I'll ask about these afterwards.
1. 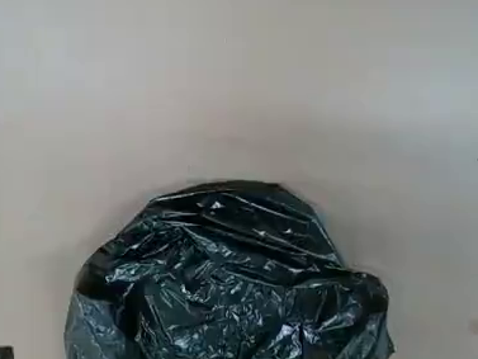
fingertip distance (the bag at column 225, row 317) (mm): 384
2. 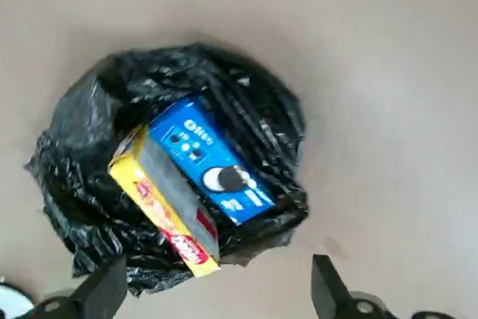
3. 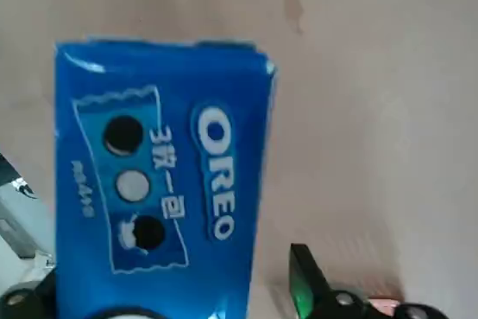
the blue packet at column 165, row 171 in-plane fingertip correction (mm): 2 left; 52 up
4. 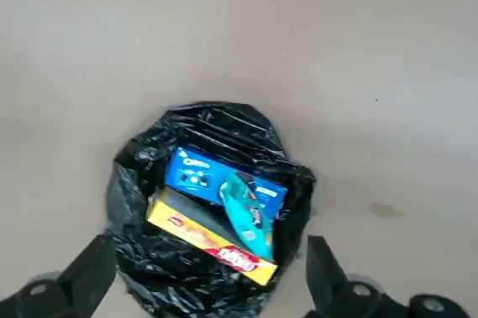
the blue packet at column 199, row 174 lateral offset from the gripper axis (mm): 43 left
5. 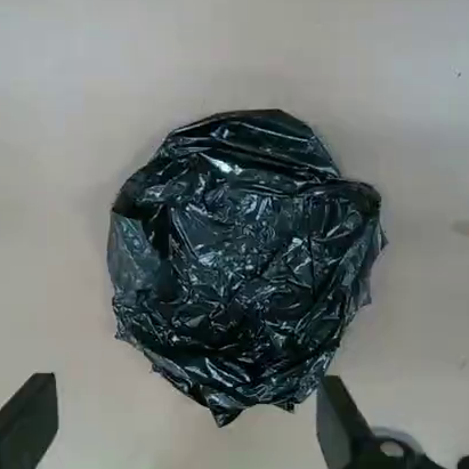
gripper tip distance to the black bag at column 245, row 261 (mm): 415
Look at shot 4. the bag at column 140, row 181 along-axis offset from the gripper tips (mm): 329
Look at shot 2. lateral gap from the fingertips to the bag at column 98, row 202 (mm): 200 left
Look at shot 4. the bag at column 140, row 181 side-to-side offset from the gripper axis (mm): 132 left
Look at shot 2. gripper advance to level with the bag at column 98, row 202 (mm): 294
